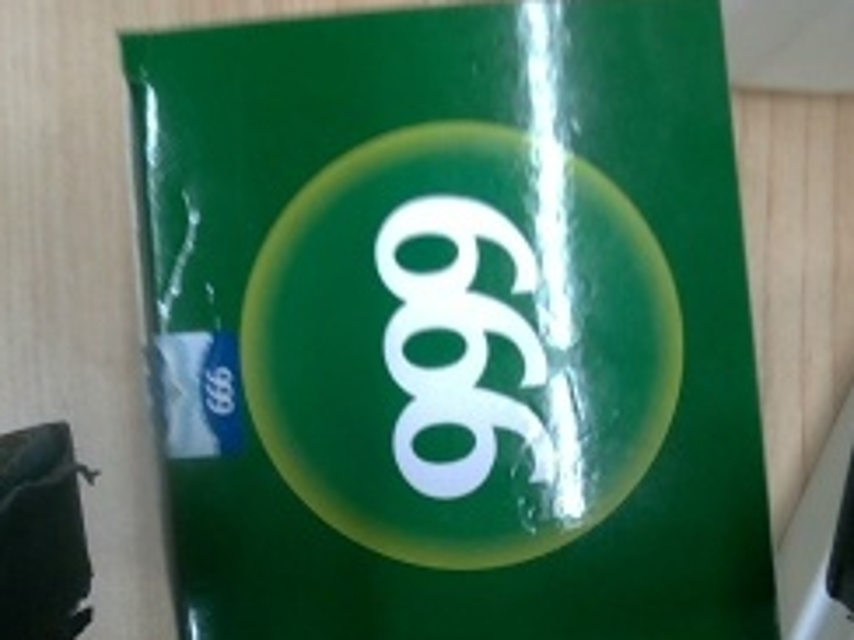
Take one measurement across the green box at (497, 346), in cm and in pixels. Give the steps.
Physical span ≈ 7.4 cm
Opposite edges: (150, 379), (750, 323)
Span in the image = √((750 - 150)² + (379 - 323)²) = 603 px
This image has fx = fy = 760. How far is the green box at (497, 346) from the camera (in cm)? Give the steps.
Depth = focal length × physical span / span in the image = 760 × 7.4 / 603 = 9.3 cm
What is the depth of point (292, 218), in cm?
9.3
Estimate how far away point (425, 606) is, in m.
0.093
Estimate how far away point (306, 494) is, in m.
0.093
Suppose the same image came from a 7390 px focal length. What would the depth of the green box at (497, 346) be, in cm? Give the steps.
Depth = focal length × physical span / span in the image = 7390 × 7.4 / 603 = 90.7 cm
